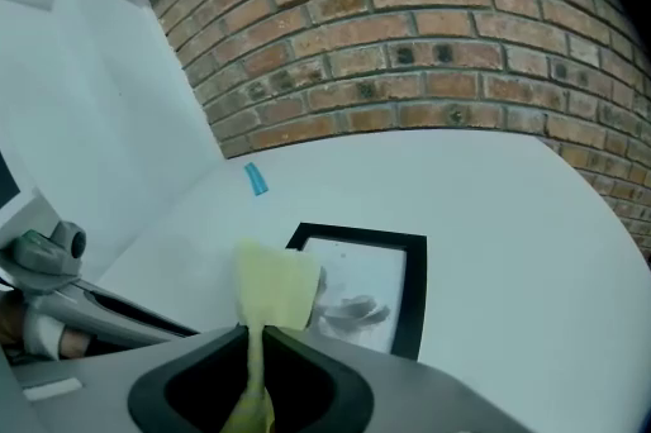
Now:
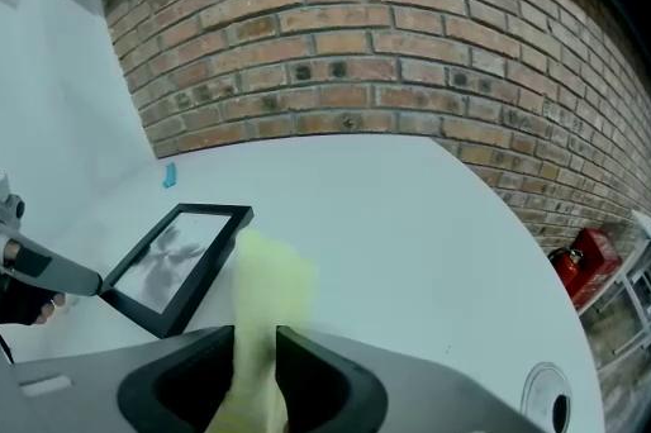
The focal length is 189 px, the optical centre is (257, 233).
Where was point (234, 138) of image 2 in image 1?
[322, 132]
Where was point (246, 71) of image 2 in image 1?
[336, 53]
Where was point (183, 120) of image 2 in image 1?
[257, 114]
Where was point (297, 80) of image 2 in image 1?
[398, 64]
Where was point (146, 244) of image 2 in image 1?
hidden
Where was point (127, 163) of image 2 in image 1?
[195, 165]
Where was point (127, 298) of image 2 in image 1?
hidden
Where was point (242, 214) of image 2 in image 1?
[419, 249]
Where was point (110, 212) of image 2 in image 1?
[187, 224]
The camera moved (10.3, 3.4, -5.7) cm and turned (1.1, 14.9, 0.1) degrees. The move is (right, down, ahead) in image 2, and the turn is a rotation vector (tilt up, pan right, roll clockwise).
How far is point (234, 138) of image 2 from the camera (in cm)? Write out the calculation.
Match in image 1: (322, 132)
Lens distortion: too large to triangulate
Estimated depth ~ 48.2 cm
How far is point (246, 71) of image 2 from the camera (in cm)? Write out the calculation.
Match in image 1: (336, 53)
Lens distortion: too large to triangulate
Estimated depth ~ 36.1 cm
